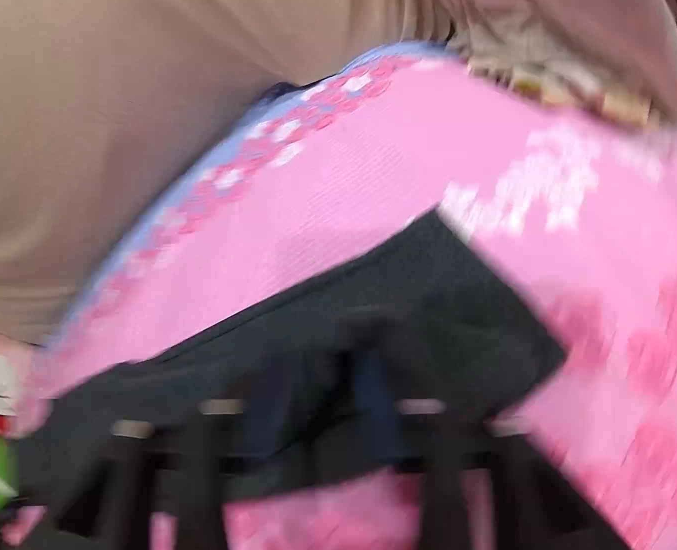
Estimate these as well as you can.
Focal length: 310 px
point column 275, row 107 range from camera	39.8 centimetres
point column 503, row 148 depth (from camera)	17.6 centimetres
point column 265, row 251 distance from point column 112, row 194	35.6 centimetres
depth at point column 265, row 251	23.9 centimetres
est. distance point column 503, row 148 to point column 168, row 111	42.4 centimetres
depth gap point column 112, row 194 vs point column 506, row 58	14.9 centimetres
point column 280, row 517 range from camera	12.2 centimetres
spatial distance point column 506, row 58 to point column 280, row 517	43.7 centimetres
